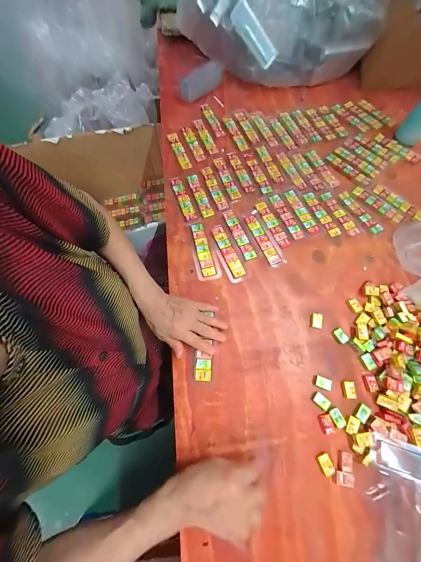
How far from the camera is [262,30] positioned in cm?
54.0

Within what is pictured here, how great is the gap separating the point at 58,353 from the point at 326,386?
1.280 ft

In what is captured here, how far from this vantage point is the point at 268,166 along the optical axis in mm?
505

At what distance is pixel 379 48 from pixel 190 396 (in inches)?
39.99

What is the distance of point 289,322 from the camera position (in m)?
0.392

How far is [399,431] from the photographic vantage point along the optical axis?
326 mm

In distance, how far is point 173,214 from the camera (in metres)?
0.475

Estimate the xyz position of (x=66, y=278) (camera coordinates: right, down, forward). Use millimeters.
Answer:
(-164, -3, 242)

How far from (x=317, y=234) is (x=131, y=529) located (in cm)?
54.4

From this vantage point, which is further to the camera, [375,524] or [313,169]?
[313,169]

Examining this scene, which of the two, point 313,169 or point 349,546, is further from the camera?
point 313,169

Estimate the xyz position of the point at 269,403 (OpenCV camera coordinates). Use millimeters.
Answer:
(96, 201, 348)

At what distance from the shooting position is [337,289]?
423 millimetres

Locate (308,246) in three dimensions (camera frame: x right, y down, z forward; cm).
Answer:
(20.5, -7.1, 44.3)

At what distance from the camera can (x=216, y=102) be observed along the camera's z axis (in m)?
0.600

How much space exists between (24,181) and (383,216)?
629mm

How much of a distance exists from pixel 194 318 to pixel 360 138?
2.045 feet

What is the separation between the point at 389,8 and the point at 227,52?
0.384 m

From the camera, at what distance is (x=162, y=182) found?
81.3cm

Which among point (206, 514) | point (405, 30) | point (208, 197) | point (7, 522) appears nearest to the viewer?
point (7, 522)

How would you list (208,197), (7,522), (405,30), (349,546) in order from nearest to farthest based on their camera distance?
(7,522)
(349,546)
(208,197)
(405,30)

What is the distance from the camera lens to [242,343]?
0.380 m

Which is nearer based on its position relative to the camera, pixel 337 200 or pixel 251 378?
pixel 251 378
